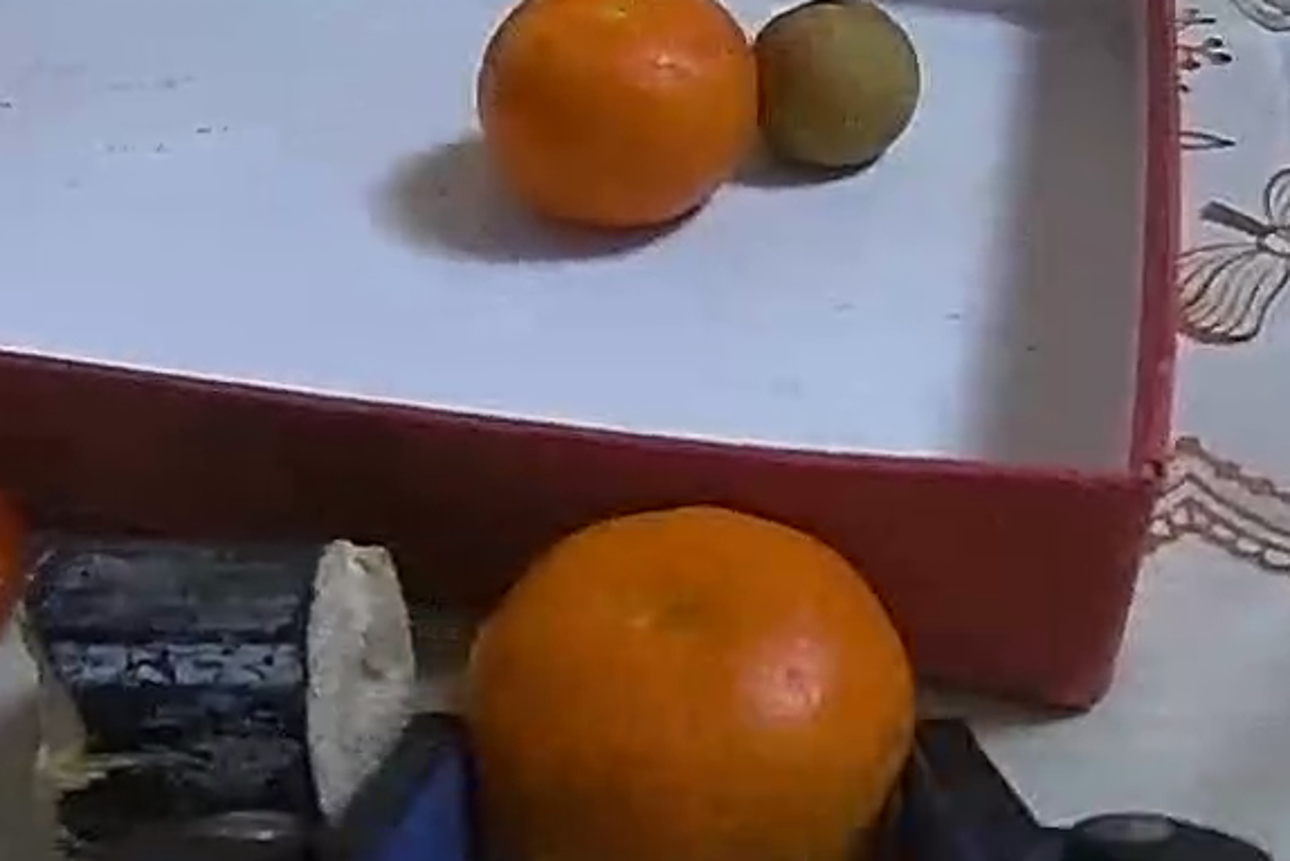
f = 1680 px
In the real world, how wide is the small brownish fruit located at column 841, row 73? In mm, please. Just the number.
30
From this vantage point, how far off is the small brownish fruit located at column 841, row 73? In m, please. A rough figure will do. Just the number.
0.27
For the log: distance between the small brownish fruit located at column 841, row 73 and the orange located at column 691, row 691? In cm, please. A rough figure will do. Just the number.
16
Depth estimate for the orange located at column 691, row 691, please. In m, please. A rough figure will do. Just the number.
0.13
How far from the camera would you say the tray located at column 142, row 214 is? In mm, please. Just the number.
277
